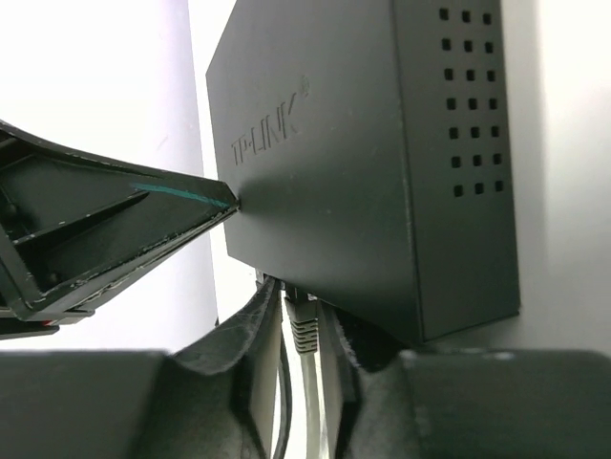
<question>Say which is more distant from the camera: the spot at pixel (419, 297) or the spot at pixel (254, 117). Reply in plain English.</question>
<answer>Seen from the camera, of the spot at pixel (419, 297) and the spot at pixel (254, 117) the further one is the spot at pixel (254, 117).</answer>
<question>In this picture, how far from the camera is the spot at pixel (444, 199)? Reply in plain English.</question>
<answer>Seen from the camera, the spot at pixel (444, 199) lies at a depth of 6.4 centimeters.</answer>
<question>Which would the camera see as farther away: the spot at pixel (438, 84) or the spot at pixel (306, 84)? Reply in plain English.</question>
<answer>In terms of distance to the camera, between the spot at pixel (438, 84) and the spot at pixel (306, 84) the larger belongs to the spot at pixel (306, 84).</answer>
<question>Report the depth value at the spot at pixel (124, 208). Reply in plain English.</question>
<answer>The distance between the lens and the spot at pixel (124, 208) is 14.9 centimeters.</answer>
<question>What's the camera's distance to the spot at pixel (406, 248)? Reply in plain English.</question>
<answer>The spot at pixel (406, 248) is at a depth of 6.4 centimeters.</answer>
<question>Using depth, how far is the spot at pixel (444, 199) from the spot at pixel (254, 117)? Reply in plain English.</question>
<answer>The straight-line distance between the spot at pixel (444, 199) and the spot at pixel (254, 117) is 8.2 centimeters.</answer>
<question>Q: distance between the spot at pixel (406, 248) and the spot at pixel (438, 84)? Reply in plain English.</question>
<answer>As the crow flies, the spot at pixel (406, 248) to the spot at pixel (438, 84) is 2.8 centimeters.</answer>
